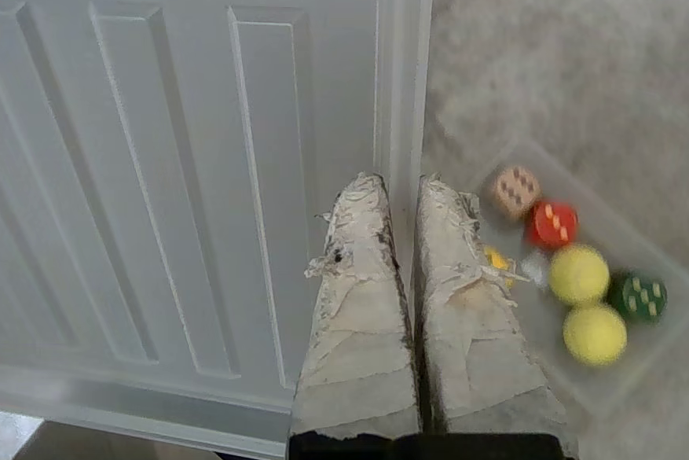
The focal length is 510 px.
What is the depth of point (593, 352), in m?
0.535
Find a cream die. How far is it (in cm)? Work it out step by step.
Position in the image: (516, 192)
Edge pixels: (499, 208), (532, 174)
Size in pixels = √((532 - 499)² + (208 - 174)²) = 47 px
Physical size ≈ 5.4 cm
Depth = focal length × physical size / size in pixels = 510 × 5.4 / 47 = 58.6 cm
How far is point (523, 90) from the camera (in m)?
0.652
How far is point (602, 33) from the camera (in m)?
0.656
